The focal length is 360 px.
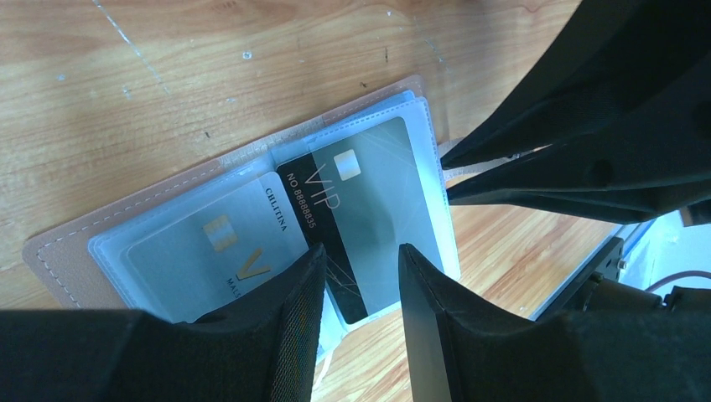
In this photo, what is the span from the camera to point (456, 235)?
8.90 inches

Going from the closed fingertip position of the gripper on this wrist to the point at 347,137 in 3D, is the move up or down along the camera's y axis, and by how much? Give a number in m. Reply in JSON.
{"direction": "up", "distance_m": 0.045}

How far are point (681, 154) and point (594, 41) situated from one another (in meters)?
0.04

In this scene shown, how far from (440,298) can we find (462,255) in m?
0.15

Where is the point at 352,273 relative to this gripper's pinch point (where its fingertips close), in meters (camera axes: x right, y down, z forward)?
(-0.003, 0.012, 0.011)

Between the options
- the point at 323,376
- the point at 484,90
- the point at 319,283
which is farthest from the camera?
the point at 484,90

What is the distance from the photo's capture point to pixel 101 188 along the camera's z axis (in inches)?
4.19

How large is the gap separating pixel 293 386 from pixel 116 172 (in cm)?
8.1

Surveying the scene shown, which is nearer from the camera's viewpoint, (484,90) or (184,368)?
(184,368)

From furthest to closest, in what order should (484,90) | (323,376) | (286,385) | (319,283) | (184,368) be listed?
(484,90), (323,376), (319,283), (286,385), (184,368)

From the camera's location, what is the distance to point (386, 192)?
159mm

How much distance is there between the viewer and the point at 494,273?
266 mm

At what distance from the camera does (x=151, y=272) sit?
0.12m

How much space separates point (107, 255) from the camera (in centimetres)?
11.0

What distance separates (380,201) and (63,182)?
108 mm

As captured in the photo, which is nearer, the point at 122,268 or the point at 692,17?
the point at 692,17

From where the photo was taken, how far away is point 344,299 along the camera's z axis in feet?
0.53

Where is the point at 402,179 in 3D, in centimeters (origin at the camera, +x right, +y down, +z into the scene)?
(1.8, -1.1, 16.1)

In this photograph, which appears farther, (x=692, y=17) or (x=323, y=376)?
(x=323, y=376)

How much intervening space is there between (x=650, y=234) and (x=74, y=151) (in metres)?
0.68

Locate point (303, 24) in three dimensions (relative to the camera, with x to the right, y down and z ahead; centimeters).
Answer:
(-2.2, -6.7, 13.4)

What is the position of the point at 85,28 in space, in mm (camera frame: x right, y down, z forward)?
(-75, -48, 97)

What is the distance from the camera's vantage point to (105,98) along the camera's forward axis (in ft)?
0.34

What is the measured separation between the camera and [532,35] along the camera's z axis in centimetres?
23.2

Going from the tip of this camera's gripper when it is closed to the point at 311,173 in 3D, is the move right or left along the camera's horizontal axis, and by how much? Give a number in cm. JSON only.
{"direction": "left", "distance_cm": 1.9}

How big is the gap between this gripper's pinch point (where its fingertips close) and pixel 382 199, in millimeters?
25

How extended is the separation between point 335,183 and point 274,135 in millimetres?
30
